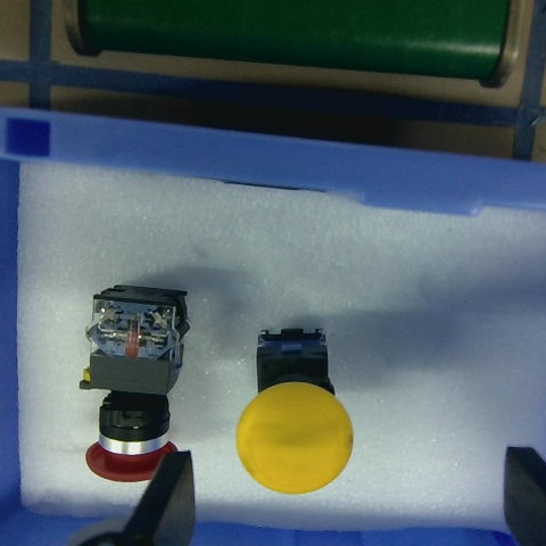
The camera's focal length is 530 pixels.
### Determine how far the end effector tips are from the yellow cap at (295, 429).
23 millimetres away.

